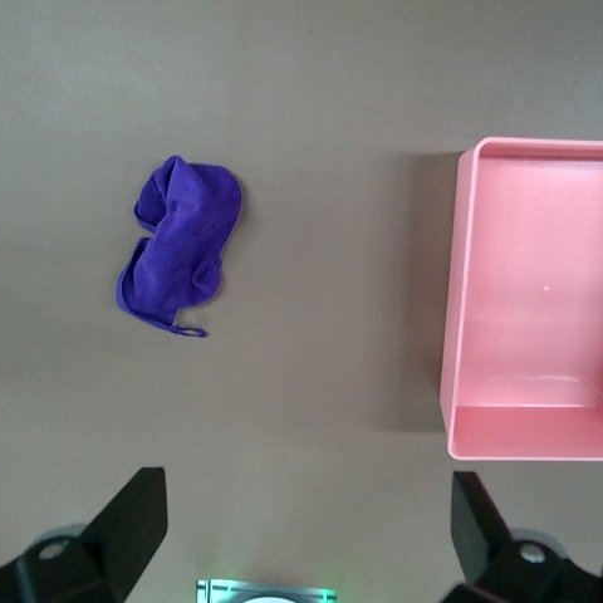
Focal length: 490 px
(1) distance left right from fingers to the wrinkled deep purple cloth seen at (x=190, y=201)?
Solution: Left by 14 centimeters.
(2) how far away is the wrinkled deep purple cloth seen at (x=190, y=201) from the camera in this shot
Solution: 47 centimeters.
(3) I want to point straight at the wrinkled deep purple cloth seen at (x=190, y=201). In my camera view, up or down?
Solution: Up.
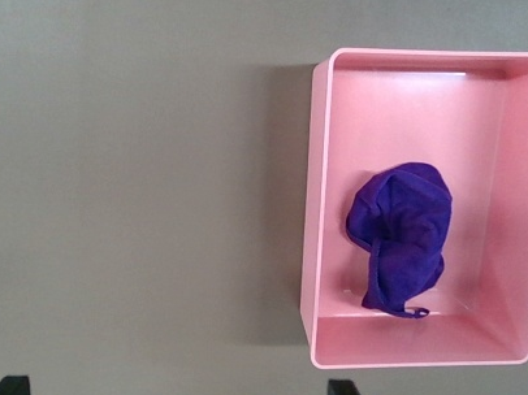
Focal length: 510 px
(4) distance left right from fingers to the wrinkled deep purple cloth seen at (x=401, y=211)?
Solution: Right by 21 centimeters.
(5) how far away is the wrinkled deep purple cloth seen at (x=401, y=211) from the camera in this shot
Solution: 55 centimeters.
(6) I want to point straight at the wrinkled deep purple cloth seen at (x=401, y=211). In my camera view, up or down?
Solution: Up.
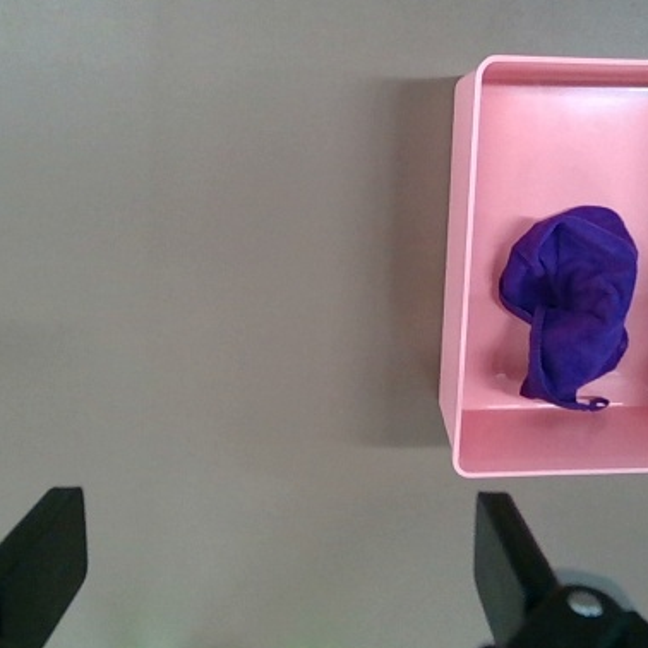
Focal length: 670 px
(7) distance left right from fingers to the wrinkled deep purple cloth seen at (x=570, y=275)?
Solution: Right by 21 centimeters.
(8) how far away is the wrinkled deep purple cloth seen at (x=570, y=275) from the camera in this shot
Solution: 55 centimeters.
